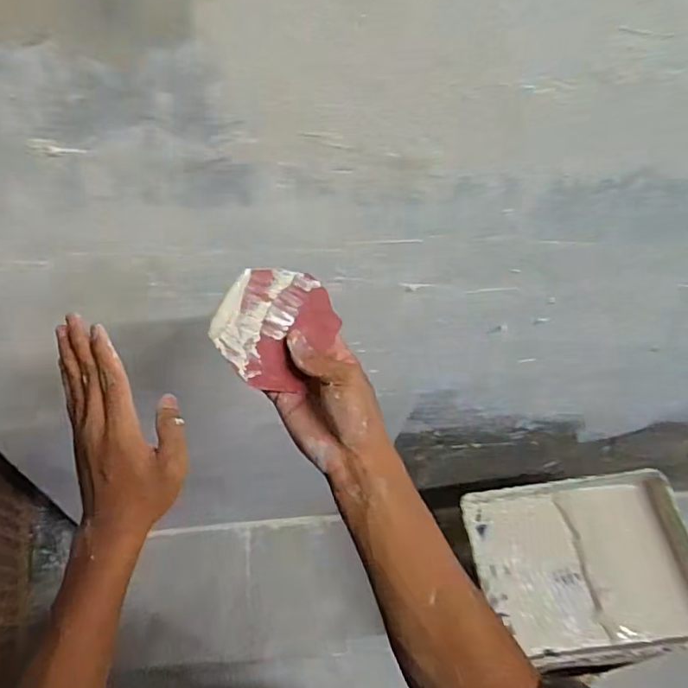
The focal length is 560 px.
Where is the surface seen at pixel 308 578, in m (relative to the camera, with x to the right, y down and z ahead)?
(-0.091, 0.549, 1.335)

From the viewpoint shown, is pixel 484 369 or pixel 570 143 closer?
pixel 570 143

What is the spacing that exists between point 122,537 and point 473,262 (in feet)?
1.416

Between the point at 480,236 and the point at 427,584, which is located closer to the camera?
the point at 427,584

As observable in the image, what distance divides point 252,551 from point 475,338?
88.6 centimetres

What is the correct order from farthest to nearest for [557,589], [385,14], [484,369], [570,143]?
[557,589] → [484,369] → [570,143] → [385,14]

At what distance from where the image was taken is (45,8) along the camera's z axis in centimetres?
32.4

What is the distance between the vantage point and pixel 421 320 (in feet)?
2.267

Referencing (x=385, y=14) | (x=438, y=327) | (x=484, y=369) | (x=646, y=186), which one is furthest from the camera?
(x=484, y=369)

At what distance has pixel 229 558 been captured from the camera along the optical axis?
4.436 ft

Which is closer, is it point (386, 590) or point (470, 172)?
point (386, 590)

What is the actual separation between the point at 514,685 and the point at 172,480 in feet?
0.901

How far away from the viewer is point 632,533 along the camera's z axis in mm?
1036

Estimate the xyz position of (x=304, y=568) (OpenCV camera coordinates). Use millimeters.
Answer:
(-102, 529, 1344)

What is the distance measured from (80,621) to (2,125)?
364mm

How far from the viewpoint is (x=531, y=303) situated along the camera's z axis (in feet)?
2.243

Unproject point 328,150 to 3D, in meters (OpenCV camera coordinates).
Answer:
(-0.015, -0.155, 0.448)

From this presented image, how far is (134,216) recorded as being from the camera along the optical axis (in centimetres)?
48.3

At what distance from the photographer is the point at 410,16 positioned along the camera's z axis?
36.7 cm

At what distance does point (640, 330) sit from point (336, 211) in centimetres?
50.1

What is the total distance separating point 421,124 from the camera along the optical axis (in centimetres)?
44.2

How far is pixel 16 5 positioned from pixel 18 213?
183mm

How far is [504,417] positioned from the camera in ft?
3.262
